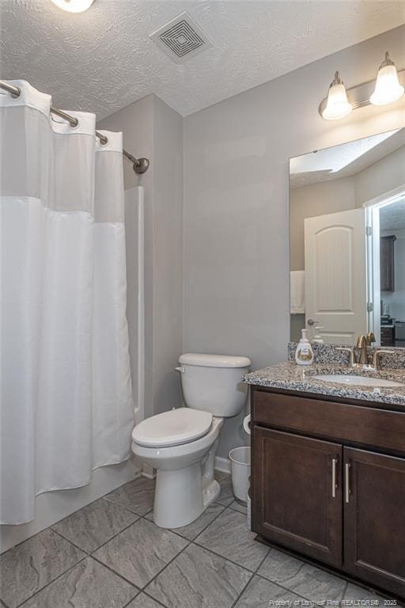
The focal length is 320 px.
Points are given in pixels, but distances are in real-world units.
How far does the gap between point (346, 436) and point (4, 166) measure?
1748 millimetres

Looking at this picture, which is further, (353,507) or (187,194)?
(187,194)

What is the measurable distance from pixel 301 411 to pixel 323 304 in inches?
27.3

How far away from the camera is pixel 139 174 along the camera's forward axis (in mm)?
2154

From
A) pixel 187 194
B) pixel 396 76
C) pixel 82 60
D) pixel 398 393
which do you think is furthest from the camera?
pixel 187 194

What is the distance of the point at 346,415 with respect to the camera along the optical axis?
1.20m

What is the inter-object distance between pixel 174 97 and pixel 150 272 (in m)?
1.16

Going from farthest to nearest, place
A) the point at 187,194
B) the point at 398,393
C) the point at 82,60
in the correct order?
the point at 187,194
the point at 82,60
the point at 398,393

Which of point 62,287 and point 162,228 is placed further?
point 162,228

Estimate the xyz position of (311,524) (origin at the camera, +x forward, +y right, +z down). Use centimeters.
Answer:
(129, 43, 87)

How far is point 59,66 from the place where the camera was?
1.83m

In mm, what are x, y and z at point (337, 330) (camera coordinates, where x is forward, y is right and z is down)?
(1726, 716, 141)

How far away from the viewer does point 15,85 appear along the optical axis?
4.51 feet

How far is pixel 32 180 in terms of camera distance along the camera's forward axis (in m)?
1.40

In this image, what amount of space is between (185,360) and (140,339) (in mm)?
335

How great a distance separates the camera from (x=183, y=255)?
234 cm

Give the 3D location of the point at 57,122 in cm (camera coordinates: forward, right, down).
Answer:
(161, -72, -90)

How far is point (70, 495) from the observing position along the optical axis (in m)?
1.70

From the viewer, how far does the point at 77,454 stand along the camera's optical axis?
1597 millimetres

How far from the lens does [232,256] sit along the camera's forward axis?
211 centimetres

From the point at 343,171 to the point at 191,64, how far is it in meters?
1.05

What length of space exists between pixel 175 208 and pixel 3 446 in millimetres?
1691

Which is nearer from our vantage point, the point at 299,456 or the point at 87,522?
the point at 299,456
